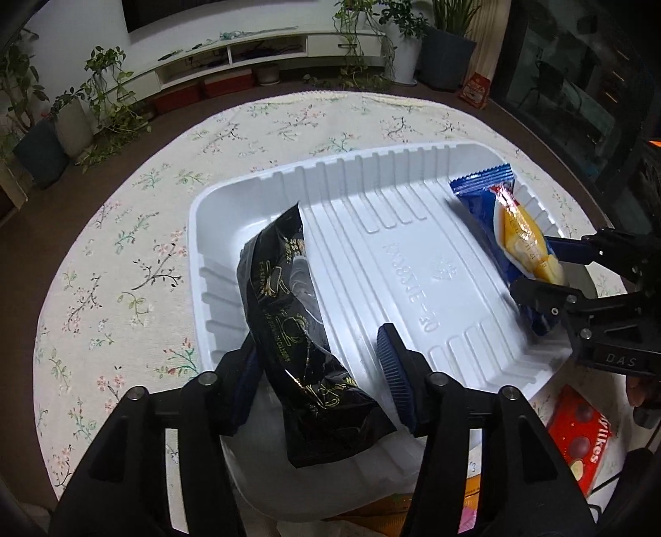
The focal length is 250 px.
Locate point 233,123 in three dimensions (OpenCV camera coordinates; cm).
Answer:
(-10.4, -16.8, 25.3)

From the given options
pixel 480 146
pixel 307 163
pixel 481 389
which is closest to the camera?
pixel 481 389

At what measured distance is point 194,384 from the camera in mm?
70

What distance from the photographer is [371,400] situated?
89 millimetres

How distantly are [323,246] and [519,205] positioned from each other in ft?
0.49

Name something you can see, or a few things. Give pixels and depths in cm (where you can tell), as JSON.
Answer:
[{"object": "black snack packet", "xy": [296, 326], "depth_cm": 10.2}, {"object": "pale floral cloth", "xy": [123, 248], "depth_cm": 16.8}, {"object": "white ribbed plastic tray", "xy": [384, 248], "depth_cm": 16.6}, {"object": "red box", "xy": [581, 442]}]

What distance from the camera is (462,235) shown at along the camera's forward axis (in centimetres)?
17.4

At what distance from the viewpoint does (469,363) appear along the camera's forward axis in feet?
0.42

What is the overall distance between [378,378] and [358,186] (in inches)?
5.34

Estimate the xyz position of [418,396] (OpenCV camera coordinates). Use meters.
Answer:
(0.030, 0.041, 0.069)

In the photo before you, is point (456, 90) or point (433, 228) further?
point (456, 90)

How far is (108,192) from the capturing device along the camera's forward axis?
0.91 meters

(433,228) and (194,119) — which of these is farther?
(194,119)

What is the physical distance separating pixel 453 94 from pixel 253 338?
7.886 ft

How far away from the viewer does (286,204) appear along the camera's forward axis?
0.18 meters

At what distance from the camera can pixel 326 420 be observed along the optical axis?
3.33 inches

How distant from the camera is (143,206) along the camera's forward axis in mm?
192

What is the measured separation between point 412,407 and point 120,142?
1.90 meters
